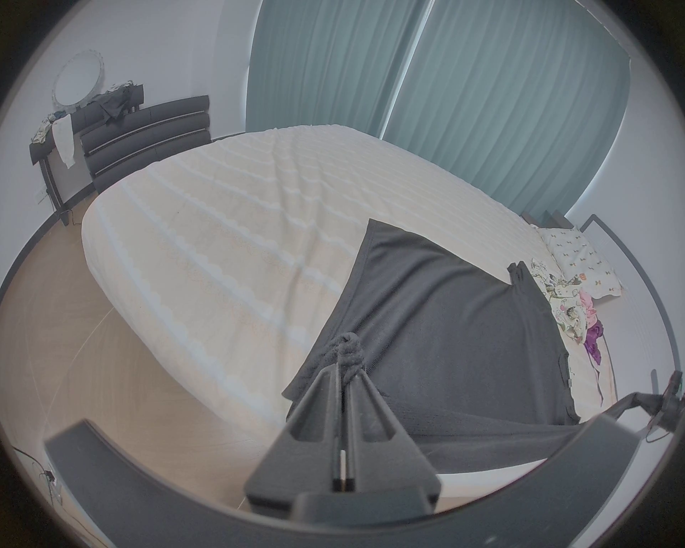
[request] Tell me the distance from the camera to the point at 285,174. Use a full sentence.
[reply] The photo places the point at 285,174 at a depth of 39.0cm.
[request] How far off is the point at 284,178 from the point at 285,174? Use a full sentence.
[reply] Between the point at 285,174 and the point at 284,178, the distance is 2.5cm.
[request] I want the one farther from the camera, the point at 469,135 or the point at 419,319. Use a full sentence.
[reply] Of the point at 469,135 and the point at 419,319, the more distant from the viewpoint is the point at 469,135.
[request] Which is farther away in this picture, the point at 328,288 or the point at 284,178? Use a full sentence.
[reply] Of the point at 328,288 and the point at 284,178, the one farther from the camera is the point at 284,178.
[request] How long would a straight line from the point at 402,321 to the point at 419,319 be? Use a full sentence.
[reply] The actual distance between the point at 402,321 and the point at 419,319 is close to 2.7cm.
[request] Quick one: the point at 402,321 or the point at 265,172, which is farther out from the camera? Use a full sentence.
[reply] In this photo, of the point at 265,172 and the point at 402,321, the more distant one is the point at 265,172.
[request] How far apart are the point at 469,135 and the point at 328,288 in real space, point to point? Use a full sentence.
[reply] The estimated distance from the point at 328,288 to the point at 469,135 is 167.0cm.
